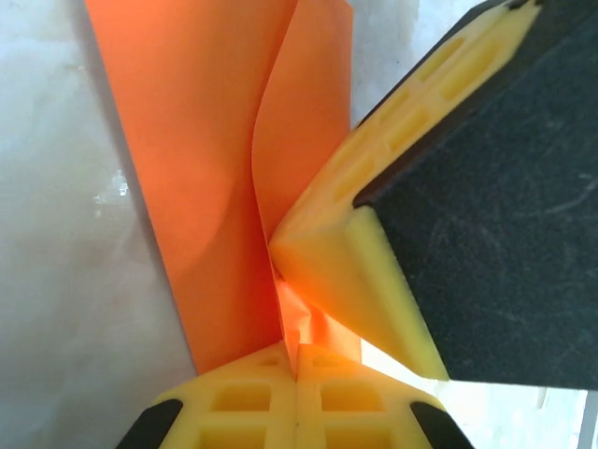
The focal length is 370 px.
**Question:** camera image wise should i go up or down to be aiming at the orange paper at <231, 88>
**Answer:** up

**Question:** If the hand keeps moving straight where it points, how far until the fingertips are level with the orange paper at <231, 88>?
**Answer:** 0.018 meters

**Question:** Which side of the fingers is the orange paper at <231, 88> on, and how far over?
**Answer:** left: 0.015 meters

